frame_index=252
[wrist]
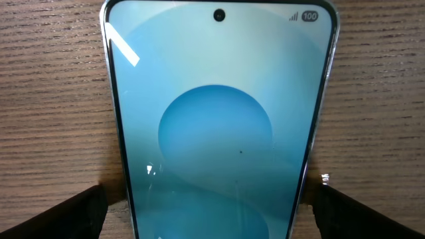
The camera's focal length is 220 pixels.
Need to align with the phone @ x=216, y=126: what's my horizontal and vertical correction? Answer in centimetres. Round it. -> right: 0; up: 3
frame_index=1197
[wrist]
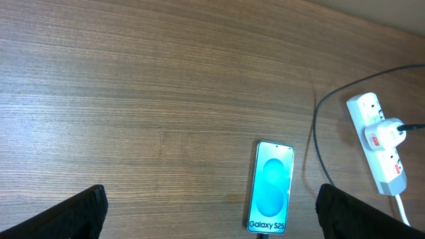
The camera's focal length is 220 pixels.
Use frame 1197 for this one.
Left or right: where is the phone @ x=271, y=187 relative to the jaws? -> right
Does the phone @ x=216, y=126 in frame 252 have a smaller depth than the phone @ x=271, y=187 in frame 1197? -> Yes.
